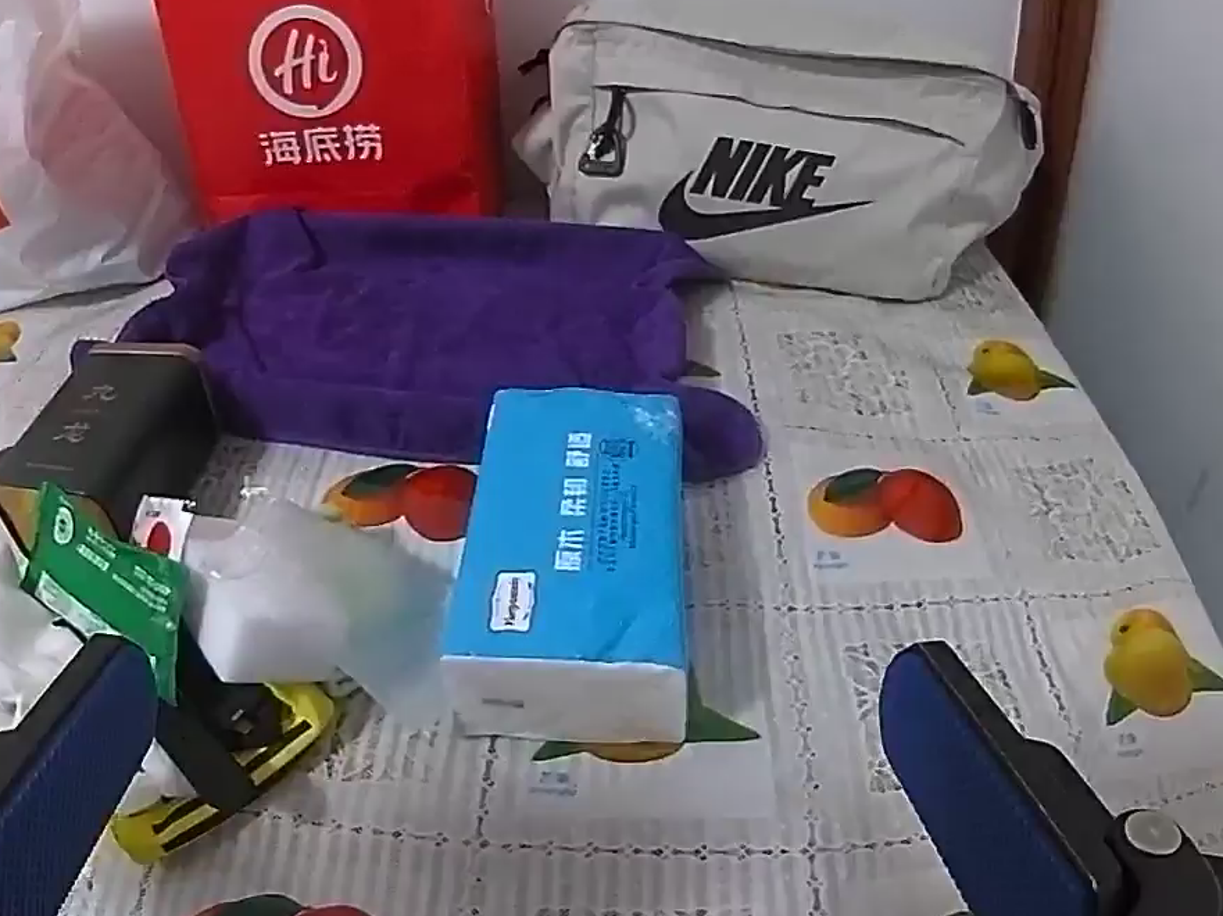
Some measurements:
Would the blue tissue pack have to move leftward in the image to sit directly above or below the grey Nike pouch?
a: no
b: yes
a
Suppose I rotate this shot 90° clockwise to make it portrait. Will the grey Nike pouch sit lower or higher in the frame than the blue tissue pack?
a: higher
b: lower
b
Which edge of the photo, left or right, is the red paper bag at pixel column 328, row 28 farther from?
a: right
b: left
a
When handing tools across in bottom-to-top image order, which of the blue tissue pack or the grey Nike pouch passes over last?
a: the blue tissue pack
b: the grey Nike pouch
b
